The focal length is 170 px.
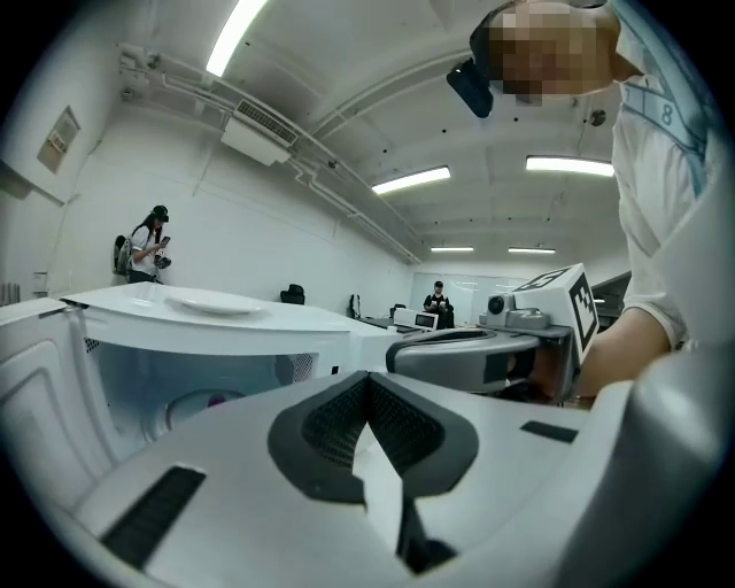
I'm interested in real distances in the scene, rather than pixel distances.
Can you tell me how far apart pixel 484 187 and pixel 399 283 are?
3882 mm

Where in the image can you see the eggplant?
(213, 401)

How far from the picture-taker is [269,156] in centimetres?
192.8

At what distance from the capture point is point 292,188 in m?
2.710

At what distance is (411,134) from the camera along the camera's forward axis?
2082 millimetres

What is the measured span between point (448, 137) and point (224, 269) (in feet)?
12.615

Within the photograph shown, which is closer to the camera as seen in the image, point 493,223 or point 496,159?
point 496,159

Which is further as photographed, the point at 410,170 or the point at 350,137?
the point at 410,170

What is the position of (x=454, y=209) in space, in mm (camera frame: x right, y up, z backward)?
(2201, 2068, -3944)

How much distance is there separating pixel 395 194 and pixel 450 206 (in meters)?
1.413

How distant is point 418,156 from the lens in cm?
252.8

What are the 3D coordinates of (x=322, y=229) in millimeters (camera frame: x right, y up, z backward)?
(-928, 1239, -3339)

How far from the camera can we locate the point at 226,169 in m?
1.795

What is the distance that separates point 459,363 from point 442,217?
5.280 metres

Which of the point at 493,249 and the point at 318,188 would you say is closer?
the point at 318,188

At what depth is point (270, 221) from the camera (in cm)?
251.8

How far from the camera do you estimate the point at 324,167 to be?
257.1 centimetres

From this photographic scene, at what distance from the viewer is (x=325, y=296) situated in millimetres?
3608
